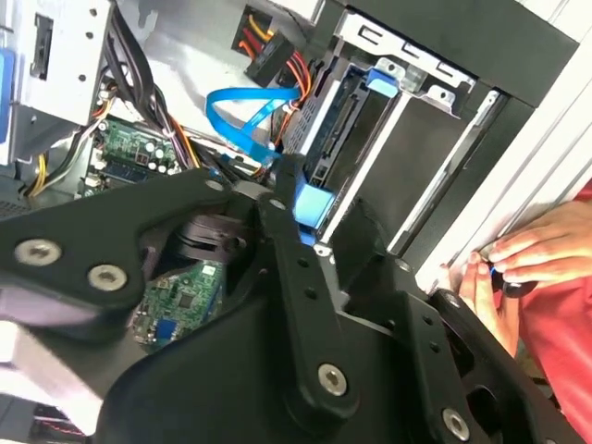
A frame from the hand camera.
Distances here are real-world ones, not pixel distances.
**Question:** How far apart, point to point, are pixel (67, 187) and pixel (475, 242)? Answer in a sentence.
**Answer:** My estimate is 48.4 cm.

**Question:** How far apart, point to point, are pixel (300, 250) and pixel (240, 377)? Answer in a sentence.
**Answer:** My estimate is 4.0 cm.

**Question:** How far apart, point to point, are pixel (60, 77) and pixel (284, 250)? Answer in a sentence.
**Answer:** My estimate is 15.7 cm.

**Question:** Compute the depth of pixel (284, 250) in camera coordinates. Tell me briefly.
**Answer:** 9.4 cm from the camera.

